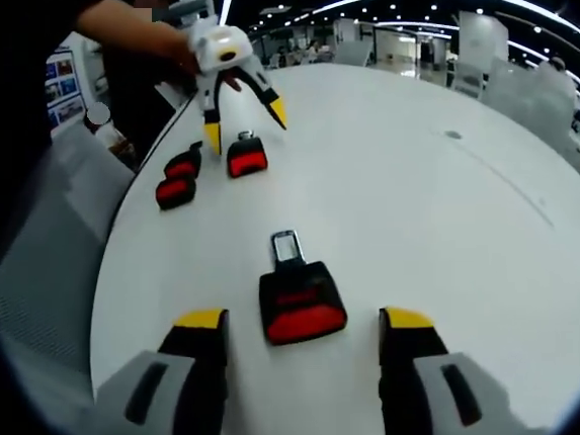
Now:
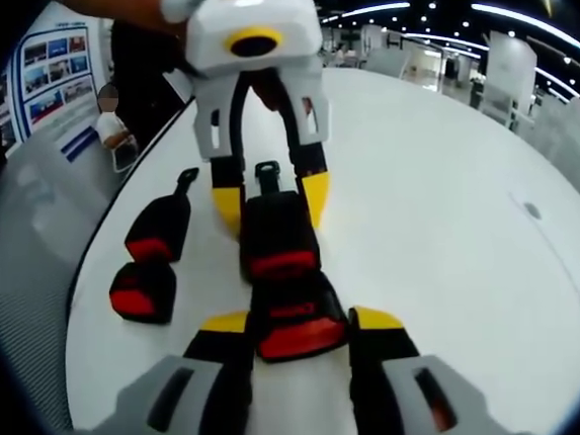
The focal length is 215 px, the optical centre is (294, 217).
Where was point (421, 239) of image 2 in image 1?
[339, 149]
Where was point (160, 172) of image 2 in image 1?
[174, 149]
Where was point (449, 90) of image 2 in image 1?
[427, 74]
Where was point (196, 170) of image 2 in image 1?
[201, 142]
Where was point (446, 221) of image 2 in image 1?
[362, 140]
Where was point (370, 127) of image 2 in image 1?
[321, 103]
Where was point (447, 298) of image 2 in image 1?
[354, 170]
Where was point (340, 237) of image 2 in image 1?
[288, 152]
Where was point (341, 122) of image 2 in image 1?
[300, 103]
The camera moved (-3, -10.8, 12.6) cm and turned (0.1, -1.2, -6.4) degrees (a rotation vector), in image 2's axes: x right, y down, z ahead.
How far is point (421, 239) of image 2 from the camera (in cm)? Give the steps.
Same point in image 1: (339, 149)
Lens distortion: too large to triangulate
Estimated depth ~ 16.3 cm
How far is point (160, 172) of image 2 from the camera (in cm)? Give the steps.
Same point in image 1: (174, 149)
Lens distortion: too large to triangulate
Estimated depth ~ 28.2 cm
